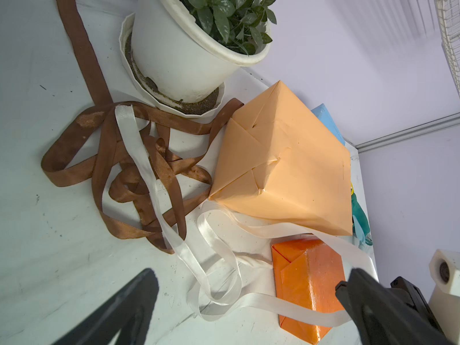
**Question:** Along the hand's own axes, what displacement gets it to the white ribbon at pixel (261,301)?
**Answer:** 0.009 m to the right, 0.252 m down and 0.140 m forward

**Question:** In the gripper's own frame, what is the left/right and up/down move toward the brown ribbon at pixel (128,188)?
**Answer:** 0.150 m to the left and 0.034 m down

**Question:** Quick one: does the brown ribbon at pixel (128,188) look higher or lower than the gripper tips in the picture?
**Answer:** higher

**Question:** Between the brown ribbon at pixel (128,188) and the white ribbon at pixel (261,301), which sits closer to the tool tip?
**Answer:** the brown ribbon

